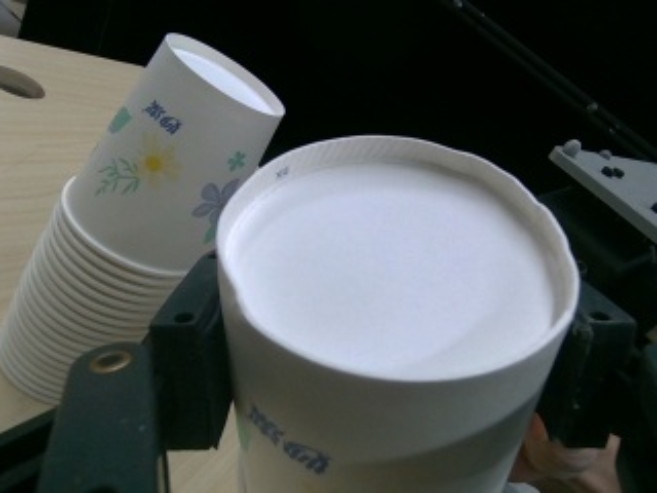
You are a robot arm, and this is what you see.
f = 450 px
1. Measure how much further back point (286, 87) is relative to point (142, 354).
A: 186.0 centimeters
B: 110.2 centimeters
B
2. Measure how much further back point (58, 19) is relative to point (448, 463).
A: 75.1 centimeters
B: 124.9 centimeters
B
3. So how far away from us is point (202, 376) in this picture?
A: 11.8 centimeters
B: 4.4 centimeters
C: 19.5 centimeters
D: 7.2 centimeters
D
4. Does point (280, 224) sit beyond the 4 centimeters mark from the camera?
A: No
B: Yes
B
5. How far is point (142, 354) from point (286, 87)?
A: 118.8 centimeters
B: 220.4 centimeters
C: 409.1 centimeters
A
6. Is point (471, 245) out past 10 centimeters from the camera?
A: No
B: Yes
A
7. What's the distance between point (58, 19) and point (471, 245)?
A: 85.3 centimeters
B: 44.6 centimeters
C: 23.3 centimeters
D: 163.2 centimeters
D
